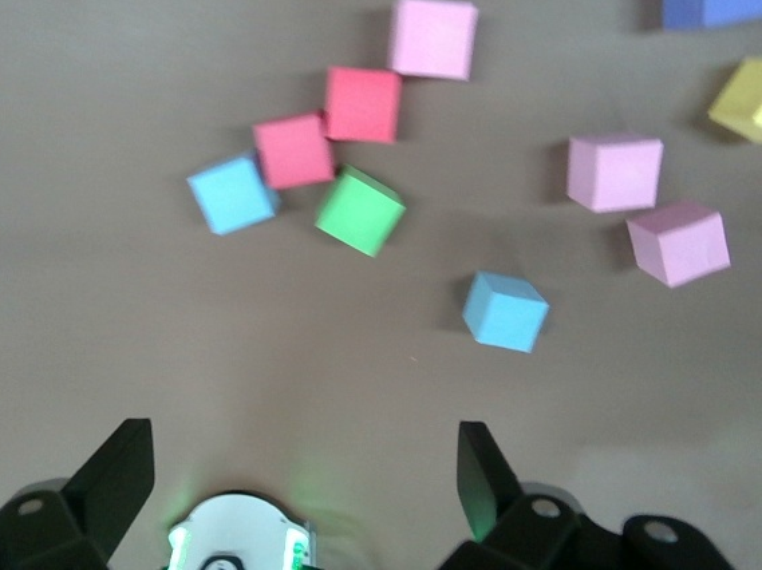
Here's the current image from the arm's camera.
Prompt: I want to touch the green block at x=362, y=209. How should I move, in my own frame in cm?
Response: right by 3.3 cm, up by 7.6 cm and forward by 34.4 cm

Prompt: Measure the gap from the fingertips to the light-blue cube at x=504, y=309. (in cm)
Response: approx. 41.6 cm

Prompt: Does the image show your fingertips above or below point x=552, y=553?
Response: above

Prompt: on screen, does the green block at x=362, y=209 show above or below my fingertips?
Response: above

